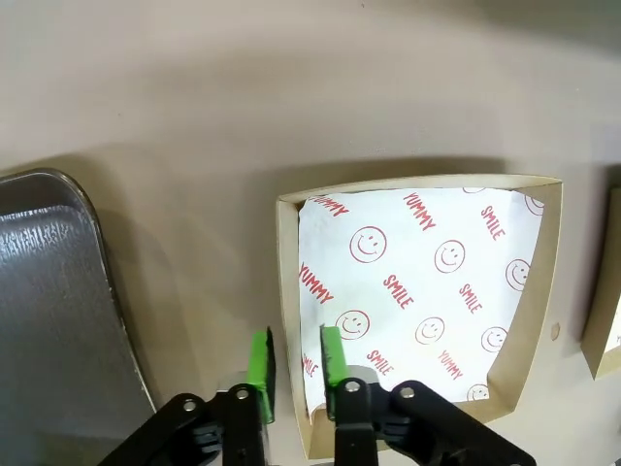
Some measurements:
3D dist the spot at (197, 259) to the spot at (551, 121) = 20.4 cm
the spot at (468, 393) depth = 19.2 cm
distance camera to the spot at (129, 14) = 12.6 cm
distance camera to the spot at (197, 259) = 16.2 cm
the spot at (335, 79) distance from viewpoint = 14.4 cm
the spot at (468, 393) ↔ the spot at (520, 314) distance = 6.3 cm
